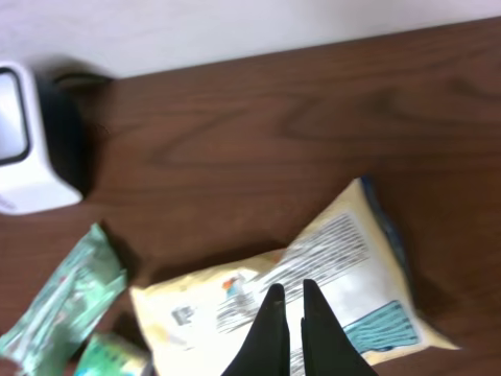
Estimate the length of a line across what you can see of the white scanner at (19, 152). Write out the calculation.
Physical size ≈ 13.9 cm
Endpoints: (12, 63), (24, 213)
Size in pixels = √((24 - 12)² + (213 - 63)²) = 150 px
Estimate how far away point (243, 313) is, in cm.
22.7
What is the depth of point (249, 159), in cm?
32.2
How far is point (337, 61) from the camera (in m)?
0.34
